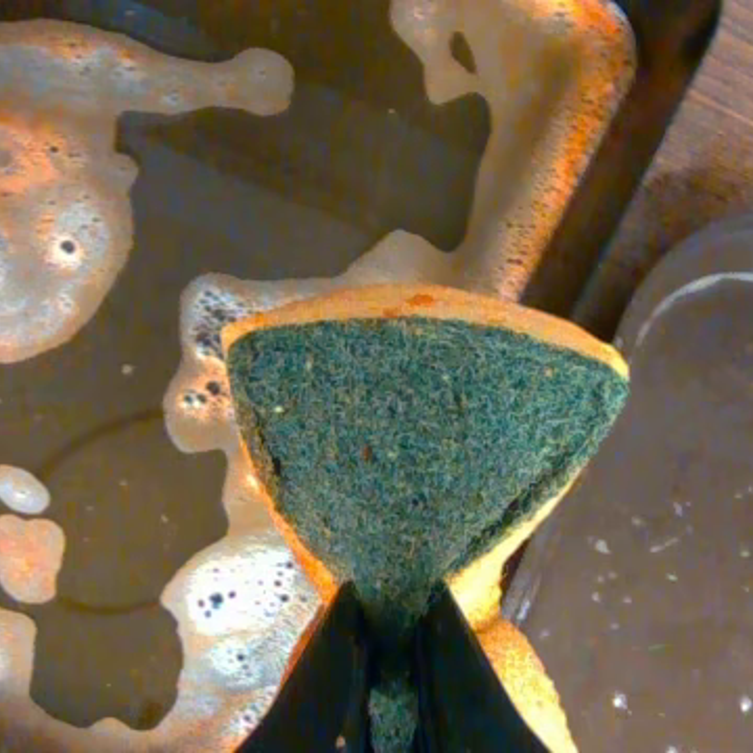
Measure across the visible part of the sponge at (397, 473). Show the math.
Physical size ≈ 4.4 cm
Endpoints: (226, 361), (499, 541)
Apparent size = sqrt((499 - 226)^2 + (541 - 361)^2) = 327 px
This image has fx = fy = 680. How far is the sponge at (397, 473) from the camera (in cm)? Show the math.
Depth = focal length * physical size / apparent size = 680 * 4.4 / 327 = 9.1 cm
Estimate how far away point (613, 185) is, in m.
0.173
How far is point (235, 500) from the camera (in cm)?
17.6
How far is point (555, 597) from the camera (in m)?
0.191
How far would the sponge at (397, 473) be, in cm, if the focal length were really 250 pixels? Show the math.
Depth = focal length * physical size / apparent size = 250 * 4.4 / 327 = 3.4 cm
